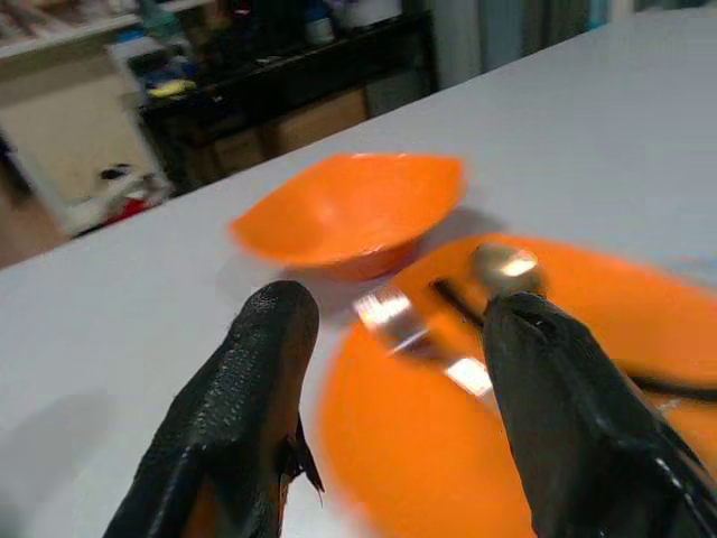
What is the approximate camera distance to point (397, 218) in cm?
41.0

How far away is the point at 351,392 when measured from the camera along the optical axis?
0.857 feet

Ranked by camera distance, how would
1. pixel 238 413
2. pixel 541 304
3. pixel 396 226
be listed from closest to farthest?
pixel 238 413
pixel 541 304
pixel 396 226

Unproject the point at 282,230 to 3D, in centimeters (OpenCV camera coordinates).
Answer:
(-7.0, -3.6, 40.6)

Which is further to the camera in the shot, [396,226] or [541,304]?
[396,226]

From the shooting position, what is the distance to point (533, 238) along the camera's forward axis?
36.0cm

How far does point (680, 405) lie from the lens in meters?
0.214

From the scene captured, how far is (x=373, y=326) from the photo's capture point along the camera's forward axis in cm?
30.0

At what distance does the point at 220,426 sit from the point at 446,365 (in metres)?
0.226

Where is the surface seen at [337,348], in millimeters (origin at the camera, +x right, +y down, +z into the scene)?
(-16, 52, 309)

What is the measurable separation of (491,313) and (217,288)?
359 mm

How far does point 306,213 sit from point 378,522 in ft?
0.958

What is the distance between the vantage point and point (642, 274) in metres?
0.278

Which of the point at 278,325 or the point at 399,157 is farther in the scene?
the point at 399,157

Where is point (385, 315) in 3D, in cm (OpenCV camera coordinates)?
(1.6, 3.0, 30.7)

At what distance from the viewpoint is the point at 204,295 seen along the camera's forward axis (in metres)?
0.414

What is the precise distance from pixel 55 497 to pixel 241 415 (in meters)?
0.286

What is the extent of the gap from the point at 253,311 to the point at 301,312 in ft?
0.038

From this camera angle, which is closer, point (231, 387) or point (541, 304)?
point (231, 387)

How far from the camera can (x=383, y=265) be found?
0.338 metres

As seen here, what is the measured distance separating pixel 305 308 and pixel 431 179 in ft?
1.016

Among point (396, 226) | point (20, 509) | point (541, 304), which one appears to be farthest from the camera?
point (396, 226)

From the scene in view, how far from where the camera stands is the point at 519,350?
83 millimetres
